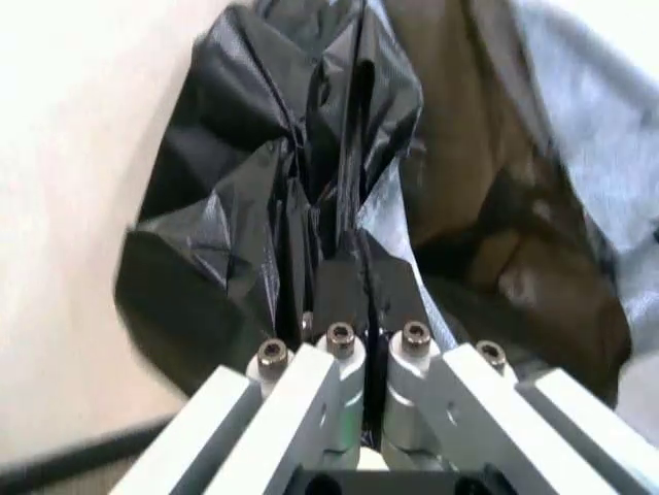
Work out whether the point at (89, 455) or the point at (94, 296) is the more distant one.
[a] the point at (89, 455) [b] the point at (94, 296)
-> a
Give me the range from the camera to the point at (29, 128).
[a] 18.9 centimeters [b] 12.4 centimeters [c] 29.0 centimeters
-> c
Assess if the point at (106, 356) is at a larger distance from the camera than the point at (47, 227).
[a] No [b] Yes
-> b
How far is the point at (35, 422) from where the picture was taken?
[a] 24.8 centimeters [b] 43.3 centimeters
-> b
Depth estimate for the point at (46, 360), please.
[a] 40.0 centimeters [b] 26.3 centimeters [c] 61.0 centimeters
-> a
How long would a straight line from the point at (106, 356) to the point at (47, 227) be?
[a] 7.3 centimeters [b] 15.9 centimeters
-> b
